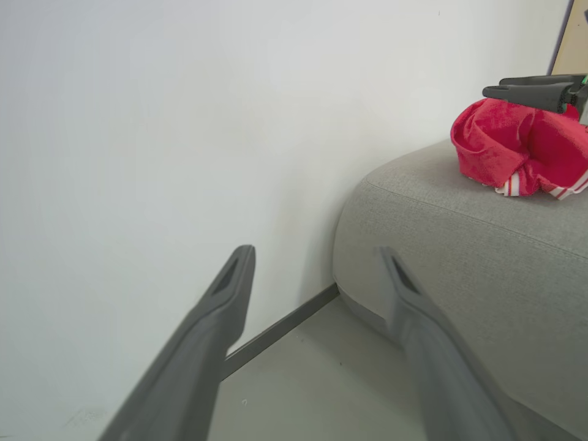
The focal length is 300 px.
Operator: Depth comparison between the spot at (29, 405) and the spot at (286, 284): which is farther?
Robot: The spot at (286, 284)
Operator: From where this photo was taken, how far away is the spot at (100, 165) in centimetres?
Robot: 30.6 cm
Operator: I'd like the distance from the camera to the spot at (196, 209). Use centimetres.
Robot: 39.6 cm
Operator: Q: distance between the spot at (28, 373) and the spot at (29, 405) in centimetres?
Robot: 4.9 cm
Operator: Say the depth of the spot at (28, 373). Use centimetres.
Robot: 33.7 cm
